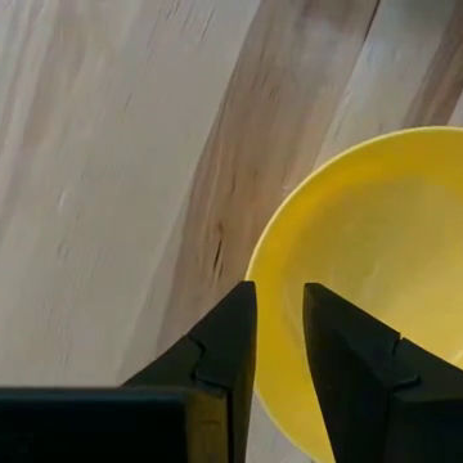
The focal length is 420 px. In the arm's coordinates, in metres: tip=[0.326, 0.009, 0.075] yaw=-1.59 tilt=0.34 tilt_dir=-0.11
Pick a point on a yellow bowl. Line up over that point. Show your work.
Yellow bowl: at (440, 225)
Spot straight below the gripper: (264, 283)
Gap right in the image ≈ 0.073 m
Gap up in the image ≈ 0.022 m
Image right, in the arm's axes = (cos(yaw), sin(yaw)) = (cos(-1.59), sin(-1.59)) = (-0.019, -1.000)
Image up, in the arm's axes = (-sin(yaw), cos(yaw)) = (1.000, -0.019)
Move = gap right * image right + gap up * image up = 0.073 * (-0.019, -1.000) + 0.022 * (1.000, -0.019) = (0.021, -0.073) m
Target = tip + move = (0.326, 0.009) + (0.021, -0.073) = (0.347, -0.064) m
Length of the move = sqrt(0.021^2 + (-0.073)^2) = 0.076 m
Lined up to begin with (within 0.02 m)? 0.076 >= 0.02, so no
